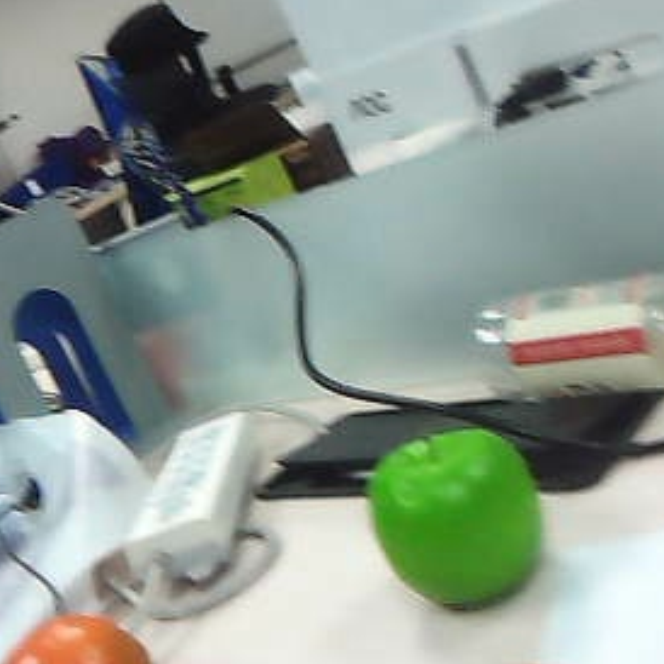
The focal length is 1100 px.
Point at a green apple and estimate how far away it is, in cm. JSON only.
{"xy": [451, 498], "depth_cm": 49.3}
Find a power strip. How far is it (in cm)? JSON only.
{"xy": [187, 522], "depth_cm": 65.9}
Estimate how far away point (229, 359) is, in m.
0.956
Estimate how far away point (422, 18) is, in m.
0.913
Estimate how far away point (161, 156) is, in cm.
111.2
